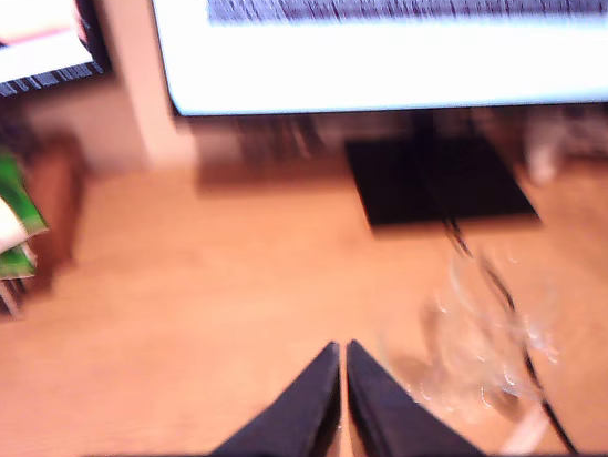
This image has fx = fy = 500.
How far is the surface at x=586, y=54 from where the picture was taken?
45.0 centimetres
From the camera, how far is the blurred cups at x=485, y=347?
40.6 centimetres
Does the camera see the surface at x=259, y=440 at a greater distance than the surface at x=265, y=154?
No
